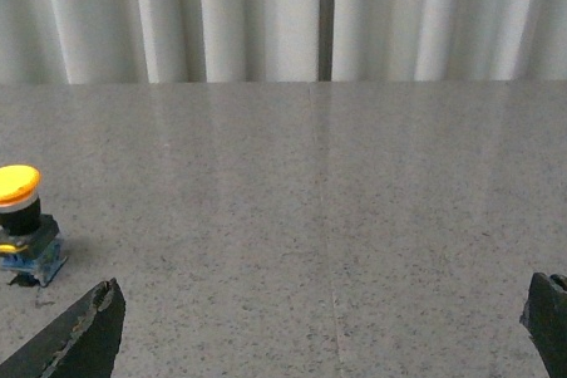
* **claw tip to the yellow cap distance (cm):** 26.9
